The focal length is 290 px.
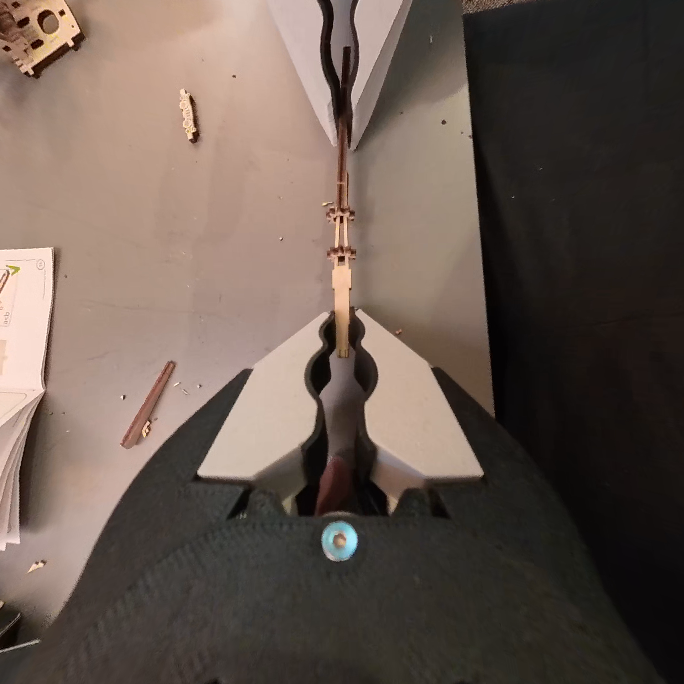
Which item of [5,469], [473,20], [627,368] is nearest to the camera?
[627,368]

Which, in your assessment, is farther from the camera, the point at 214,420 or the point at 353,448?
the point at 353,448

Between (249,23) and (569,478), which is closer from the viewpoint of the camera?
(569,478)

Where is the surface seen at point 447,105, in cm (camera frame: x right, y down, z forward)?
(5.7, -12.7, 15.5)

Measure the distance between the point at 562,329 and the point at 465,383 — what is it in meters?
0.054

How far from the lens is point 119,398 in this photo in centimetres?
16.9

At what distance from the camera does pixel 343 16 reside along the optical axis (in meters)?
0.165

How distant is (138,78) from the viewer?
0.181m

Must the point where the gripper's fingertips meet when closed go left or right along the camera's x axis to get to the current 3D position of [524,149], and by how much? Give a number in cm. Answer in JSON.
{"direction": "right", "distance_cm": 9.9}

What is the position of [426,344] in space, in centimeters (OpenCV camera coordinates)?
(4.4, 0.1, 14.9)

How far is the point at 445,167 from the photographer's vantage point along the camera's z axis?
0.153 m

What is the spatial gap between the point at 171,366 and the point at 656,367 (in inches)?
9.68

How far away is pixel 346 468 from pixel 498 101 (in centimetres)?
21.8

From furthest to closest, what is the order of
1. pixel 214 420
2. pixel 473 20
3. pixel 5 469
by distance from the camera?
pixel 473 20
pixel 5 469
pixel 214 420

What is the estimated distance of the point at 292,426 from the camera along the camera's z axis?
0.244 ft

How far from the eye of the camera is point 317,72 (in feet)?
0.417

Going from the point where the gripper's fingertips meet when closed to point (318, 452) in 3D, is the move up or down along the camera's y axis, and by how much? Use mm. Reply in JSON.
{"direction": "down", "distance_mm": 44}

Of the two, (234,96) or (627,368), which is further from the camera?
(234,96)

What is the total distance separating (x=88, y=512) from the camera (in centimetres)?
16.6

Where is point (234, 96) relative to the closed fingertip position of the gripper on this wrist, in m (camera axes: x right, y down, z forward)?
(-0.064, -0.131, 0.020)

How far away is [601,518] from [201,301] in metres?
0.230

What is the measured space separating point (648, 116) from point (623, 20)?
0.058 m

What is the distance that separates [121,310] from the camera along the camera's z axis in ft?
0.566

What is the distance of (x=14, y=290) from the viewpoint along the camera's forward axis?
181mm

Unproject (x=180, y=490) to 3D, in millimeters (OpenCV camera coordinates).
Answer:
(-34, 31, 60)

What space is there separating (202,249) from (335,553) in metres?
0.170

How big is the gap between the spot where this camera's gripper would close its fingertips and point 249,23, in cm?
18.7
